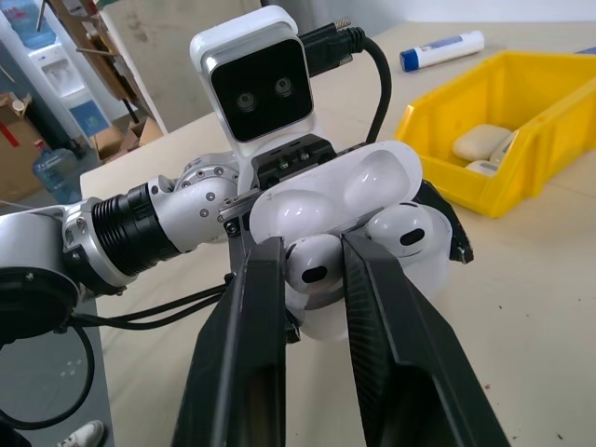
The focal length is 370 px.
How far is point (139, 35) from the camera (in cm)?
95.8
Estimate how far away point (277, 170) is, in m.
0.162
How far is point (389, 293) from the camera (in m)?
0.068
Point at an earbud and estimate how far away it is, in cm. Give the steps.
Position in the image: (402, 227)
Edge pixels: (384, 210), (422, 249)
Apparent size = sqrt((422 - 384)**2 + (249 - 210)**2) = 54 px
Actual size ~ 1.6 cm
Depth = focal length * actual size / apparent size = 370 * 1.6 / 54 = 11.0 cm
